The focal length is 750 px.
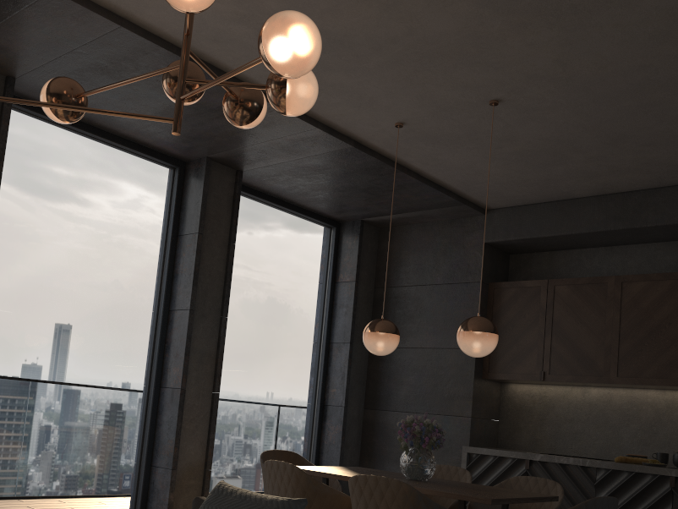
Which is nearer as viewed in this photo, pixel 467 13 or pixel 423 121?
pixel 467 13

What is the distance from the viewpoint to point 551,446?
20.9 ft

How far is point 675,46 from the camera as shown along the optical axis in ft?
12.6

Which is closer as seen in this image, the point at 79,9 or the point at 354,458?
the point at 79,9

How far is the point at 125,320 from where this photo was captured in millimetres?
5534

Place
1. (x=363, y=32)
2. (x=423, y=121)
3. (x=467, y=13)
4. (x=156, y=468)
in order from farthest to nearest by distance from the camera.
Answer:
(x=156, y=468) → (x=423, y=121) → (x=363, y=32) → (x=467, y=13)

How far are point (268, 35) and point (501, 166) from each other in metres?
3.73

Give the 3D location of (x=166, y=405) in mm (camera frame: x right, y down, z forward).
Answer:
(-1307, 1142, 5563)

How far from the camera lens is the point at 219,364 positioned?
19.0ft

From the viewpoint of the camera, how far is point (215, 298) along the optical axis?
5862 mm

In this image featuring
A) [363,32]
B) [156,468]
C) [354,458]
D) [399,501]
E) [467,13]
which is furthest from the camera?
[354,458]

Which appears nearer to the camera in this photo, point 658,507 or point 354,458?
point 658,507

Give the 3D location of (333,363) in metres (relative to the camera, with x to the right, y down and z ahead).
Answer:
(-0.05, 1.04, 7.10)

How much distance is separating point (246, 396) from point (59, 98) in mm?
3763

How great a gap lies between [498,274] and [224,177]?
264cm

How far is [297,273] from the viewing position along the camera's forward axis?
22.9ft

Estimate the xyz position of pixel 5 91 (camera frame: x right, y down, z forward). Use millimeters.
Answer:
(-2059, -997, 4712)

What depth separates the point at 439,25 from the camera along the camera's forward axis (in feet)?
12.6

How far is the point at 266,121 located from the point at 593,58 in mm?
2099

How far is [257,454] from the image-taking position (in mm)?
6414

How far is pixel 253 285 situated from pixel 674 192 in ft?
11.3

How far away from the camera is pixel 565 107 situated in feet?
15.1

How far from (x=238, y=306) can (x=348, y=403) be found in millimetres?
1482
